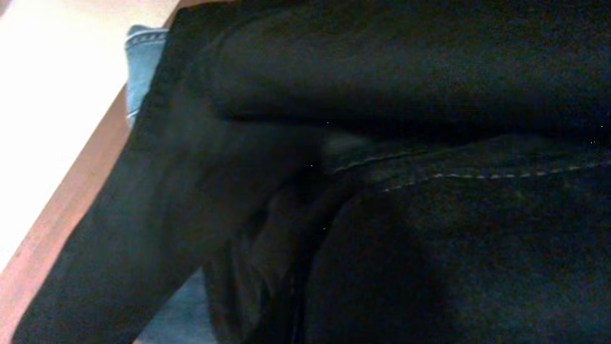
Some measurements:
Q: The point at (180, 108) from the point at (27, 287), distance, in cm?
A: 35.6 centimetres
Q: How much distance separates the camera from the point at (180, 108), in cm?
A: 16.8 centimetres
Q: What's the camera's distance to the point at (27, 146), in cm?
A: 36.6 centimetres
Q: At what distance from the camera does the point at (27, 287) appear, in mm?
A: 355 millimetres
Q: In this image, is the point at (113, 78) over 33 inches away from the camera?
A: no
